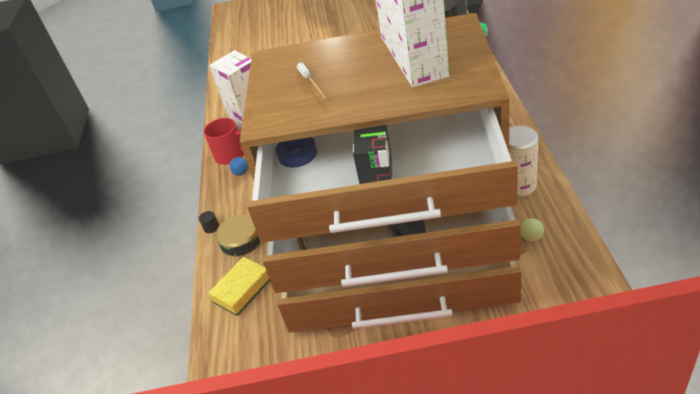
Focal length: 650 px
Question: How much farther away does the cap at (208, 222) sit than the screwdriver at (308, 75)? No need to be exact.
Answer: Approx. 0.2 m.

Question: What's the depth to the mug at (225, 143)? No need to be exact.
Answer: Approx. 1.4 m.

Question: Which is nearer to us in this shot, pixel (529, 98) or pixel (426, 147)?
Answer: Pixel (426, 147).

Question: is pixel (666, 85) nearer to camera compared to pixel (528, 152)
Answer: No.

Question: what's the gap in depth from the can at (237, 235) to pixel (1, 238)
No need to be exact.
Answer: Approx. 1.3 m.

Question: The mug at (225, 143) is how far from the screwdriver at (308, 75)? No need to be exact.
Answer: Approx. 0.4 m.

Question: At what distance from the camera does pixel (314, 251) appear? No need to be exact.
Answer: Approx. 0.9 m.

